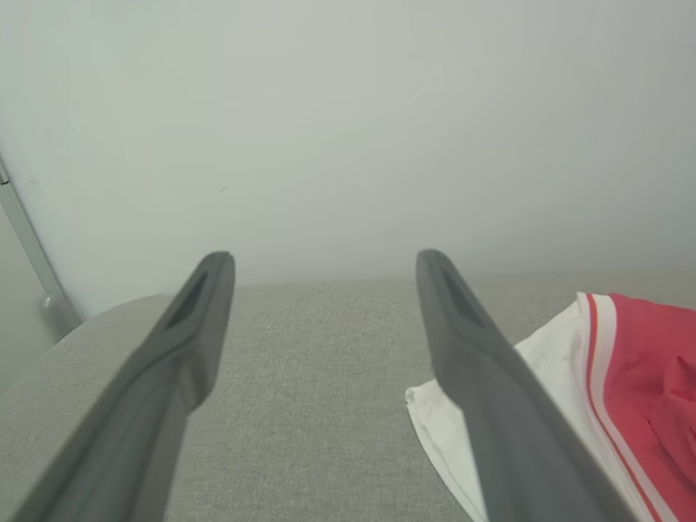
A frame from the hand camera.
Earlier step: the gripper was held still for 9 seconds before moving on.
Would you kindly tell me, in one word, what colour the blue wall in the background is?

White

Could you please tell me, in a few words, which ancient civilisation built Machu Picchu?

The Inca civilisation

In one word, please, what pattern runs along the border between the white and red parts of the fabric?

Stripes

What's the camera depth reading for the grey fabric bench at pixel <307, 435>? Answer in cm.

27.6cm

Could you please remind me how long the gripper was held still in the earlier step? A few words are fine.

9 seconds

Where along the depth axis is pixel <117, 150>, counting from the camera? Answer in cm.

62.0cm

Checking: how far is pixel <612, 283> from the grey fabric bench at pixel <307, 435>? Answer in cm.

27.4cm

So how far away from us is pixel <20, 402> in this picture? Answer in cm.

35.9cm

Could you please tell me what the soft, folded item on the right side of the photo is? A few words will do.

A cloth

